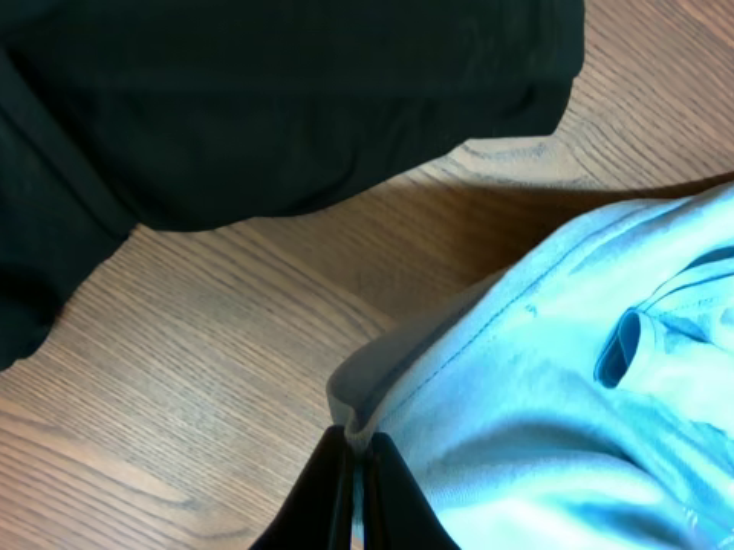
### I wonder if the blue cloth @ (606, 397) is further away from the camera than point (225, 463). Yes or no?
no

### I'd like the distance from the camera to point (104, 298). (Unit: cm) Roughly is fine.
27 cm

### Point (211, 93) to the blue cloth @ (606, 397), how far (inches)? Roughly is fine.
9 in

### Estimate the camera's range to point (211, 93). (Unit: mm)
219 mm

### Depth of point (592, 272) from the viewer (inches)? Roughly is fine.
9 in

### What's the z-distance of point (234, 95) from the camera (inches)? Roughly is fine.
9 in

